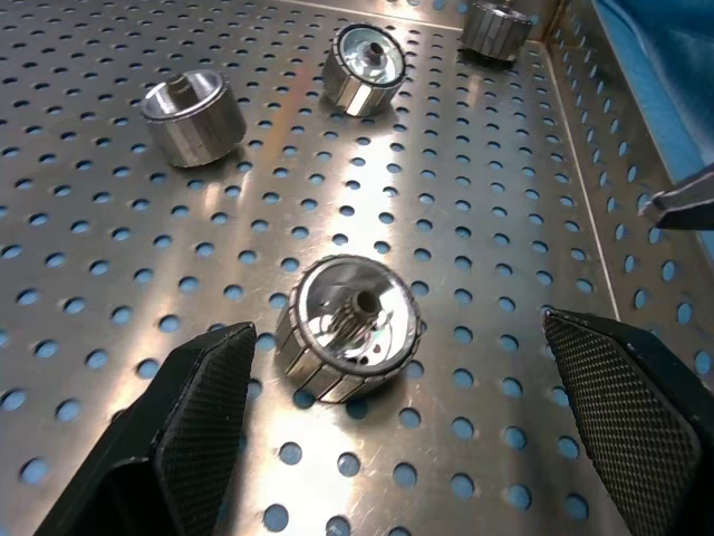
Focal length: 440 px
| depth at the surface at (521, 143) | 0.20 metres. |
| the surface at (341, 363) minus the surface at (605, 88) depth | -0.09 metres. |
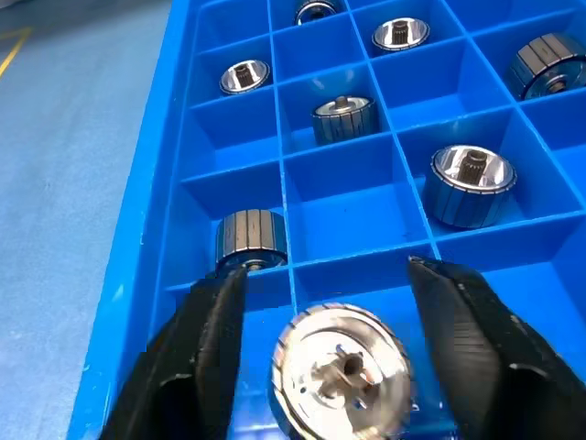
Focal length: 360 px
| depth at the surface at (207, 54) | 0.22 metres. |
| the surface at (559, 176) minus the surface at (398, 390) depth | 0.04 metres. |
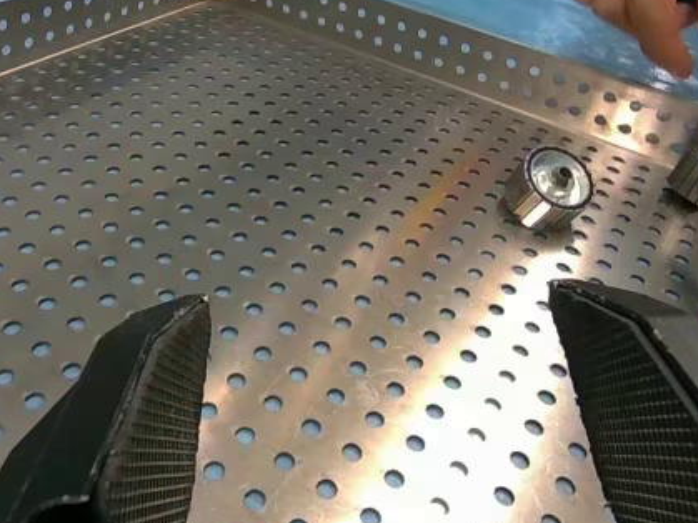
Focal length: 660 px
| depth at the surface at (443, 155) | 0.35 metres. |
